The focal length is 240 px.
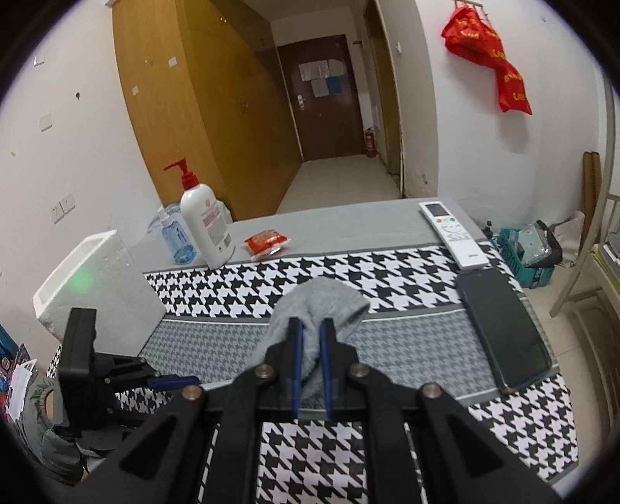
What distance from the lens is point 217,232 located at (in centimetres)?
38.5

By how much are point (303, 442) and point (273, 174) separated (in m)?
2.432

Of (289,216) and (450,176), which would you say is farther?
(450,176)

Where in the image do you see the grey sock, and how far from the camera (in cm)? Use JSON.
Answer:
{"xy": [321, 306], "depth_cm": 13.9}

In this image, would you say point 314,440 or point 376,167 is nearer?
point 314,440

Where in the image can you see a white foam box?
[100, 283]

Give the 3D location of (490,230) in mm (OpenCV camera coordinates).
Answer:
(1159, -215, 1199)

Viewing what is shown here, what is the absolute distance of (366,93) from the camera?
2.827 m

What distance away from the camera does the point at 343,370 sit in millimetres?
80

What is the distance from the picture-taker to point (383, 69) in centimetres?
176.3

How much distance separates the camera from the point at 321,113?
312.1 cm

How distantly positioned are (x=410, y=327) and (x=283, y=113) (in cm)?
331.8

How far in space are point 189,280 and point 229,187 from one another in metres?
1.242

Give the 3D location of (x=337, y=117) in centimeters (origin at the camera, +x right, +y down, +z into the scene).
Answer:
(41.1, -225.1, 314.8)

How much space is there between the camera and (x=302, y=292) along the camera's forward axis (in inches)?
5.97

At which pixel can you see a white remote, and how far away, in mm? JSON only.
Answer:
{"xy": [452, 232], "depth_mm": 319}

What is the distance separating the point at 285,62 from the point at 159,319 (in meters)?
3.883

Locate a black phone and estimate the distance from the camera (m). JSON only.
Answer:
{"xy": [503, 329], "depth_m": 0.185}

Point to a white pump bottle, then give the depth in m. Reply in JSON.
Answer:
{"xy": [207, 229], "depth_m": 0.361}

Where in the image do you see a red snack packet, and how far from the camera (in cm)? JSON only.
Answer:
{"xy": [267, 242], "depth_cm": 38.3}

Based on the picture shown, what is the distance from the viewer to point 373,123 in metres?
3.023

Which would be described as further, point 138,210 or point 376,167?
point 376,167

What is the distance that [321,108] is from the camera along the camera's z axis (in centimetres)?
307.5
